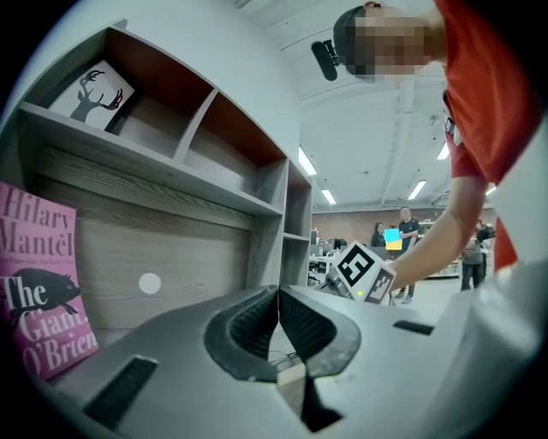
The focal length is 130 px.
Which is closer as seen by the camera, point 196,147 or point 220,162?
point 196,147

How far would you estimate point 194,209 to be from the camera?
0.290 metres

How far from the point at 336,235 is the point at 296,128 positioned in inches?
167.17

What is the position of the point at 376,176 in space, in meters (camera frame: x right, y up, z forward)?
(2.695, 1.146, 2.830)

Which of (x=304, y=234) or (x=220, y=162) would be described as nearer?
(x=220, y=162)

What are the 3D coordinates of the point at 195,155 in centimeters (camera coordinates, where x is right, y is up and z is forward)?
(-21.7, 17.5, 30.1)

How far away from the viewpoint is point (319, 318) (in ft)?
0.193

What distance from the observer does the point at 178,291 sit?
254 millimetres

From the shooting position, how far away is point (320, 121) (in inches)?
71.28

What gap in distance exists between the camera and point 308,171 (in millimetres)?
2625

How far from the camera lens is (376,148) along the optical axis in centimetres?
204.2

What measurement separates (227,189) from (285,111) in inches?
35.86

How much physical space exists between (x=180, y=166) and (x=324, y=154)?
3031 mm

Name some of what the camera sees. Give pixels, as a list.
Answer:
- case [291,377]

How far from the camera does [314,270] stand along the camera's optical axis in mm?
3348

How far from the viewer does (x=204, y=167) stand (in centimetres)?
32.4

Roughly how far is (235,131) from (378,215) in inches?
206.72

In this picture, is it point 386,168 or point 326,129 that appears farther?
point 386,168
